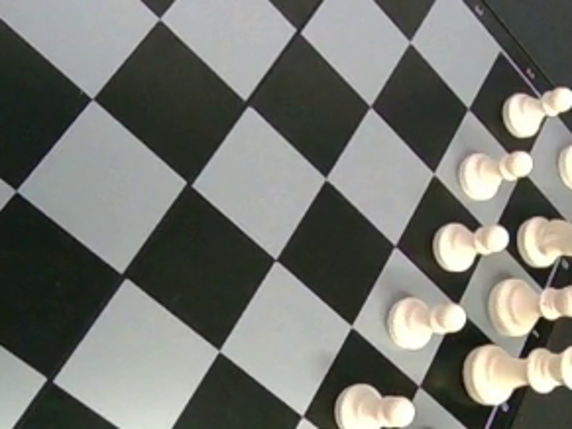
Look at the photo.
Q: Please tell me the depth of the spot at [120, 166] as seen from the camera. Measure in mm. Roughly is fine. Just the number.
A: 199
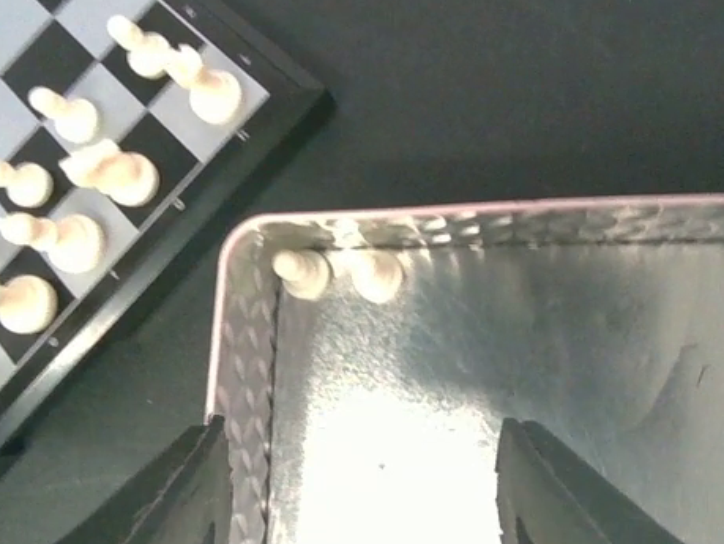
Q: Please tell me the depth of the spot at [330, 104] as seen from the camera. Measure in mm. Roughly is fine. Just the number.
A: 211
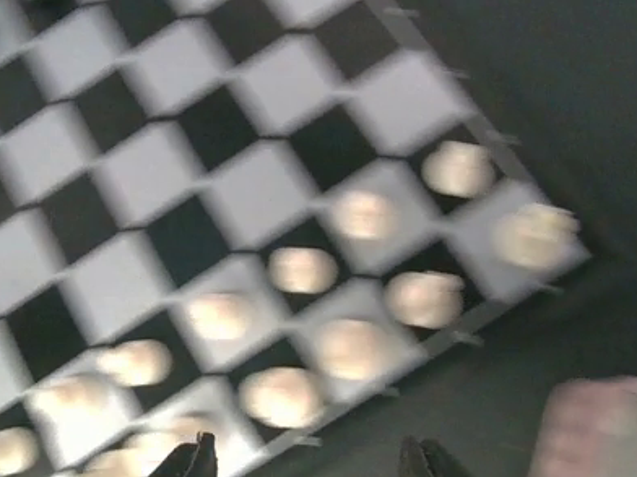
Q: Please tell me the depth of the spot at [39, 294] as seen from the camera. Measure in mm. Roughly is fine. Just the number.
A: 233
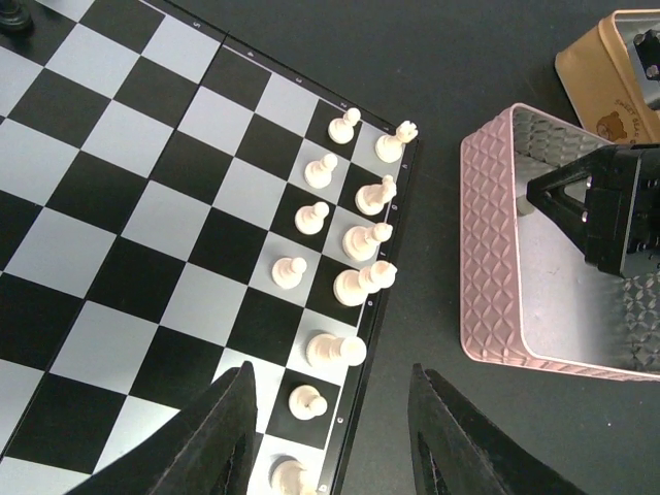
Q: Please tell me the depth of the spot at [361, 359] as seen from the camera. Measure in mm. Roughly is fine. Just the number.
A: 176
